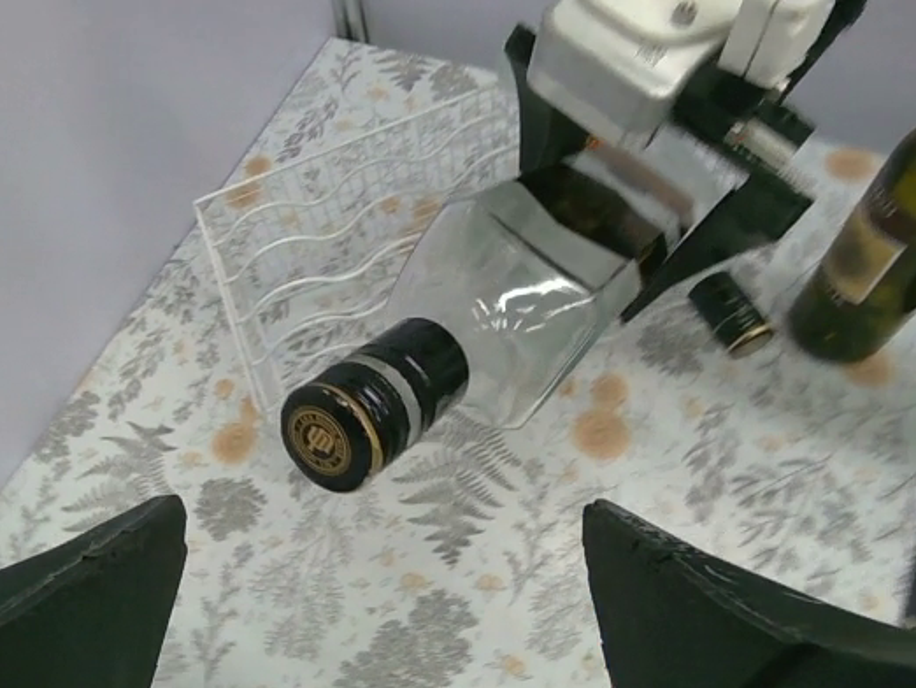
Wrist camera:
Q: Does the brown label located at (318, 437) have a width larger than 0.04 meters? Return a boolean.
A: False
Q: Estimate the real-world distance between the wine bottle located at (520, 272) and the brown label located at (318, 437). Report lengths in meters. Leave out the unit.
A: 0.084
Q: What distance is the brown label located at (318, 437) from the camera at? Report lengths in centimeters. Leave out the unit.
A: 16.3
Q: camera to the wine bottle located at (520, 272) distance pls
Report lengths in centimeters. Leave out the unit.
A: 20.3
